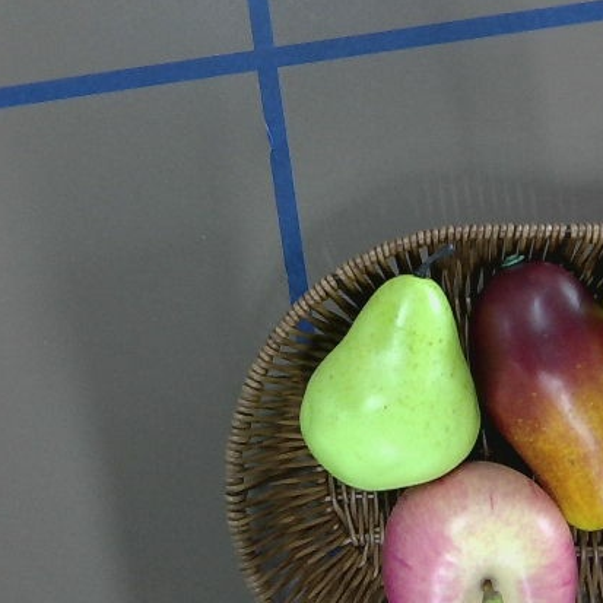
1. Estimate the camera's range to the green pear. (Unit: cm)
27 cm
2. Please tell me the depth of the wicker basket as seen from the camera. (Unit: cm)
32 cm
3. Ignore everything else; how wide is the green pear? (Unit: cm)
7 cm
